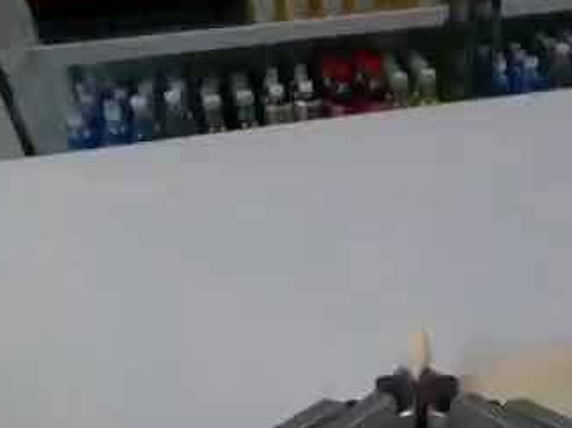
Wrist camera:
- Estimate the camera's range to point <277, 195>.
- Approx. 481 mm.
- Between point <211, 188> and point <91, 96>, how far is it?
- Approx. 1077 mm.
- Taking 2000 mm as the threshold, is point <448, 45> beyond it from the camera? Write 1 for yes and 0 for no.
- 0
